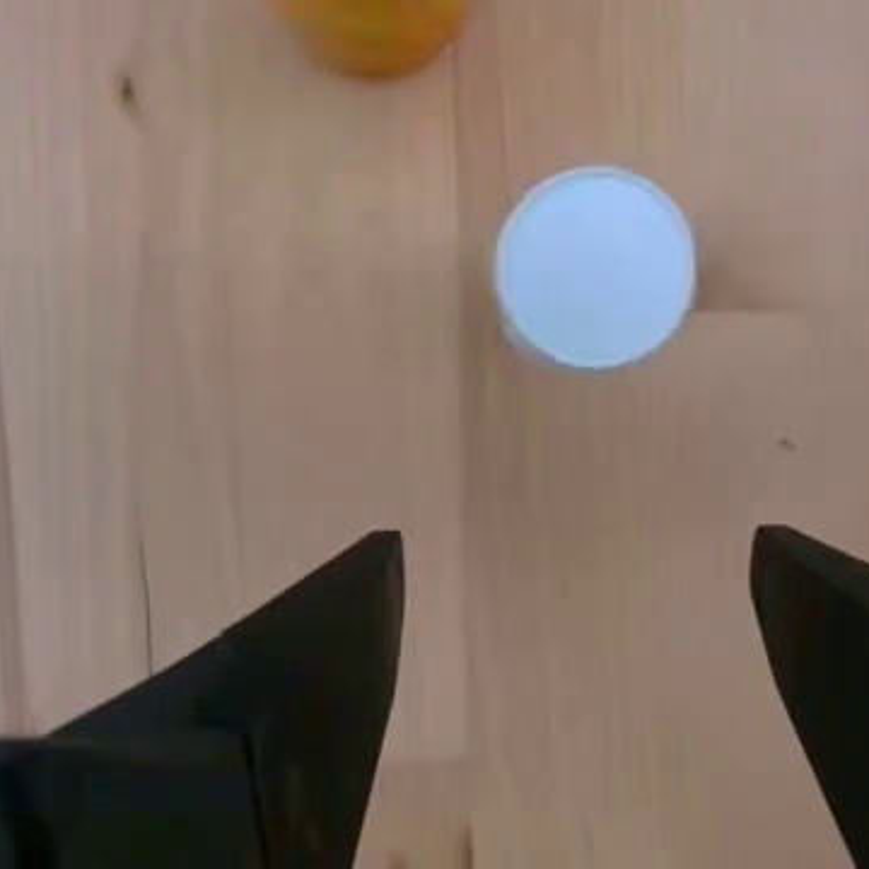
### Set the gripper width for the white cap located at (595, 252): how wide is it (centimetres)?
2.7 cm.

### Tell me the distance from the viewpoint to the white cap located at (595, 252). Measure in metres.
0.103 m.

